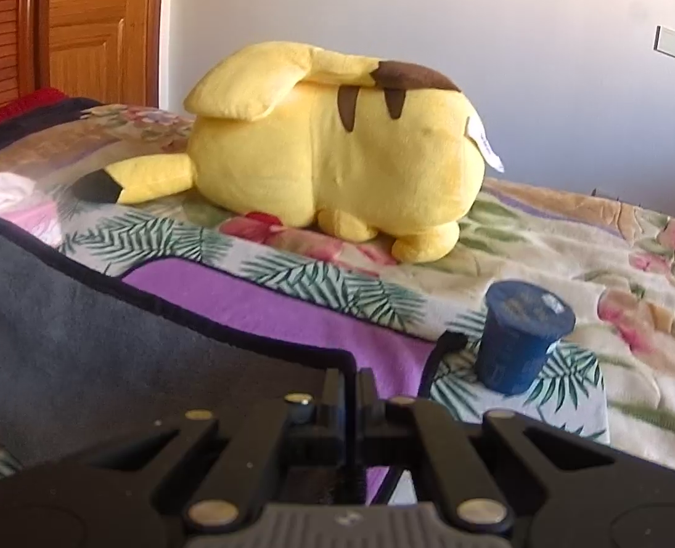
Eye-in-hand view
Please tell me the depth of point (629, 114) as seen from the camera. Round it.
approx. 115 centimetres

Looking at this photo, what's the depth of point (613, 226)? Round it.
approx. 63 centimetres

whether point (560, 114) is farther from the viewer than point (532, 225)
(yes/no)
yes

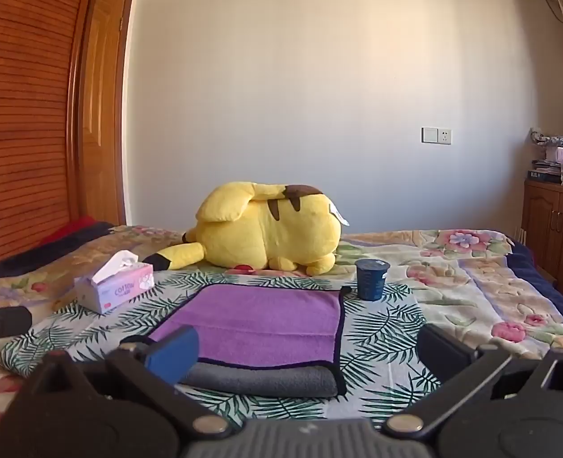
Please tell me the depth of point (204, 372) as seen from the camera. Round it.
approx. 36 centimetres

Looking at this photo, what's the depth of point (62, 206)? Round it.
approx. 95 centimetres

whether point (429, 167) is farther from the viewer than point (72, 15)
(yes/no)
yes

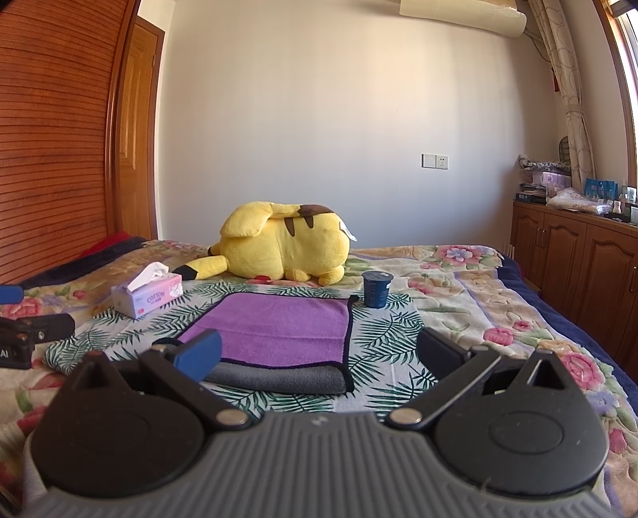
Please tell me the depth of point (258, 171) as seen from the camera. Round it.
approx. 179 centimetres

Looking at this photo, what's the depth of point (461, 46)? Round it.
approx. 138 centimetres

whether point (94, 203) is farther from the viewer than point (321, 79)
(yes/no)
no

